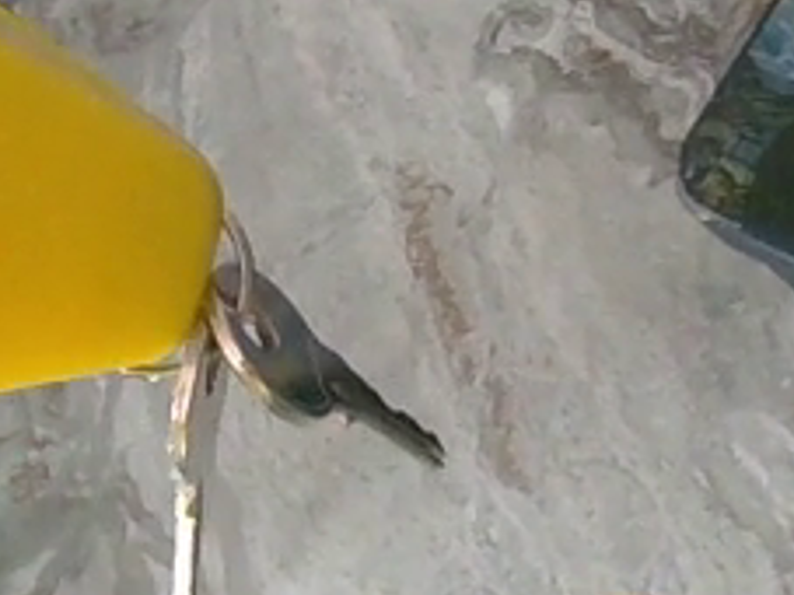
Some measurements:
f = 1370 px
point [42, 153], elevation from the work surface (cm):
23.5
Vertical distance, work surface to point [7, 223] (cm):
23.6
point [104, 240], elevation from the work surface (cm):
22.6
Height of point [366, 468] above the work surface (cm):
0.0
